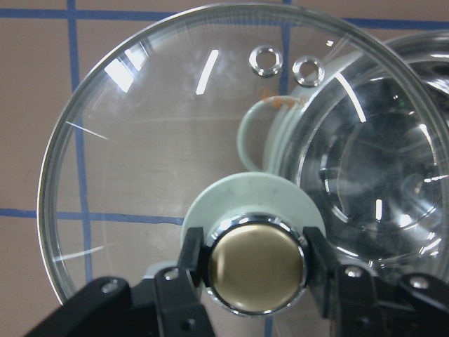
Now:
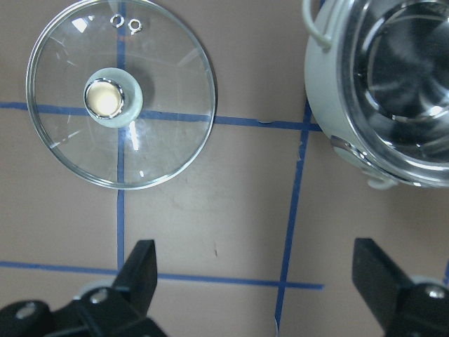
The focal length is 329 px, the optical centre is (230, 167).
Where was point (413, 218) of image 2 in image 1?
hidden
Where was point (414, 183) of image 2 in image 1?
hidden
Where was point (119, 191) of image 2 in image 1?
hidden
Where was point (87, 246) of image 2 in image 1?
out of view
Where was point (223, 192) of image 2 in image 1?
hidden
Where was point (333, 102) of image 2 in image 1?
hidden
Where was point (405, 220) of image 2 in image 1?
hidden
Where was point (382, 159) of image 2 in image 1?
hidden
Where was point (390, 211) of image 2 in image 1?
hidden
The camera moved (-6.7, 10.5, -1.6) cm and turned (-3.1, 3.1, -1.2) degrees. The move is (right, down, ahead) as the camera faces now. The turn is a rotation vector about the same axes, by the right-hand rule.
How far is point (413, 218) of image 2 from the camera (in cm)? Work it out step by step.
Same point in image 1: hidden, so can't triangulate
Depth ≈ 45.4 cm
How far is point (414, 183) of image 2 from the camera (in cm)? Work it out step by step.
Same point in image 1: hidden, so can't triangulate
Depth ≈ 30.6 cm
